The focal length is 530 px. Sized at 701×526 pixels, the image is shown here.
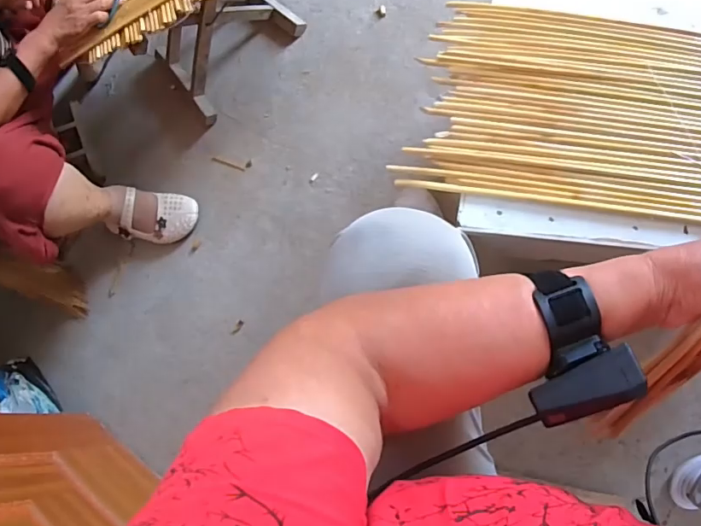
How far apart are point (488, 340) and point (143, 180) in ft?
3.110

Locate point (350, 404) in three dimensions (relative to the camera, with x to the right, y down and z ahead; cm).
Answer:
(-0.2, 7.6, 27.9)

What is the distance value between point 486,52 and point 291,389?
0.505 metres

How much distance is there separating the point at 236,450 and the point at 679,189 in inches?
21.29

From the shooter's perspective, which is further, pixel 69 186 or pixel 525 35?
pixel 69 186

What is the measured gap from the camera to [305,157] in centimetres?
94.7

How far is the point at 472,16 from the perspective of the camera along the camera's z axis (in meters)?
0.617

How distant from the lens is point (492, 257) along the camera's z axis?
871 millimetres

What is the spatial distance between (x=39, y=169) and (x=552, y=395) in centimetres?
69.9

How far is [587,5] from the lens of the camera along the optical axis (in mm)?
583

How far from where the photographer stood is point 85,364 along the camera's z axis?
3.325ft

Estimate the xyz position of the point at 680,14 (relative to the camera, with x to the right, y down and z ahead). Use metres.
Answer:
(0.432, -0.334, 0.544)

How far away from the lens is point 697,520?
619 mm

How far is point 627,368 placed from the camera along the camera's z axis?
280mm

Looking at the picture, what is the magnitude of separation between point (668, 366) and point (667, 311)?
0.066 m

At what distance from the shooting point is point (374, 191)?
891 millimetres

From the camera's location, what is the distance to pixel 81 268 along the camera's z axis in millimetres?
1096

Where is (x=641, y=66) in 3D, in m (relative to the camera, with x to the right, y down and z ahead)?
(0.353, -0.241, 0.541)

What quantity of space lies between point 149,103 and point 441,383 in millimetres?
1048
